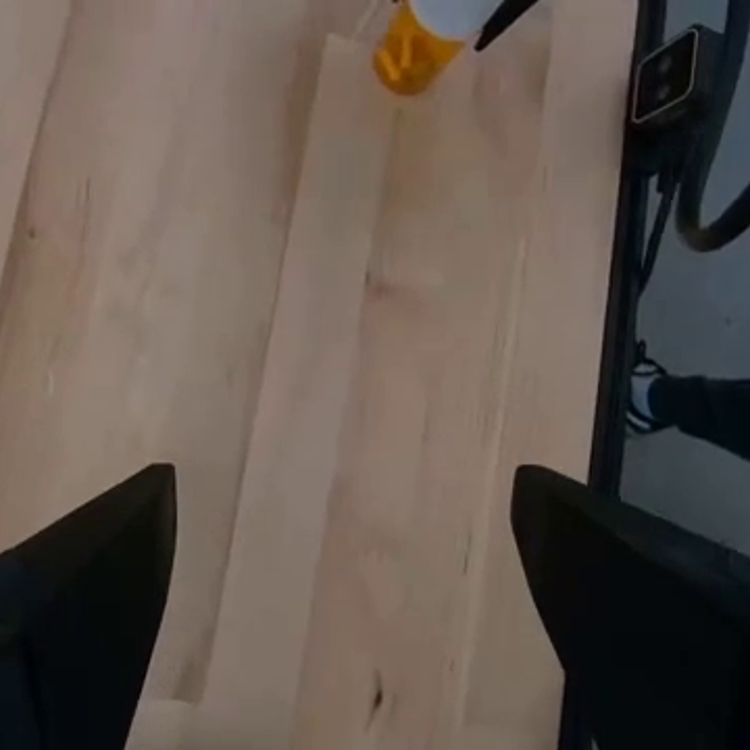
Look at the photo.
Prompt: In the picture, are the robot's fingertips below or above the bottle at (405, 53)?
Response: The robot's fingertips appear below the bottle at (405, 53) in the picture.

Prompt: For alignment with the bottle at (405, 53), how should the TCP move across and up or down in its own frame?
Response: Move the gripper 5.0 cm to the right and 9.8 cm up.

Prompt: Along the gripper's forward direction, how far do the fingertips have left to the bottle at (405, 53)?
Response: Something like 30.5 cm.

